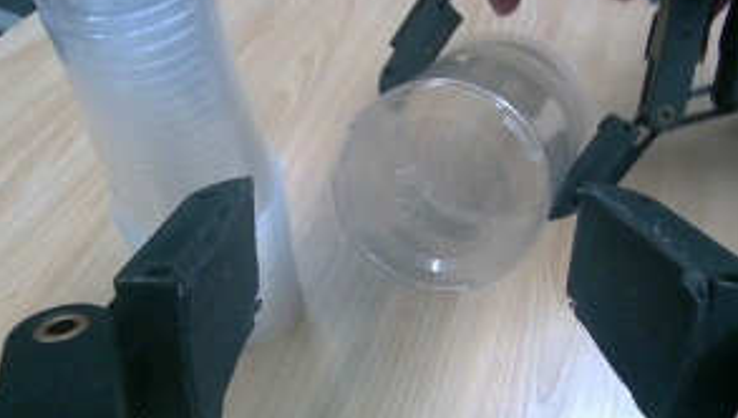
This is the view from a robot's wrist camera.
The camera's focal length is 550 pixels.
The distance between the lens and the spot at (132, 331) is 0.071 meters.
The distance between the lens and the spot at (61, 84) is 0.411 meters.
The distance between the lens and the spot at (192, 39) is 0.161 meters.
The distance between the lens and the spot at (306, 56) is 0.434 meters.
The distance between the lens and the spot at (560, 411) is 0.262 meters.
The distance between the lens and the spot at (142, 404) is 0.074 meters.
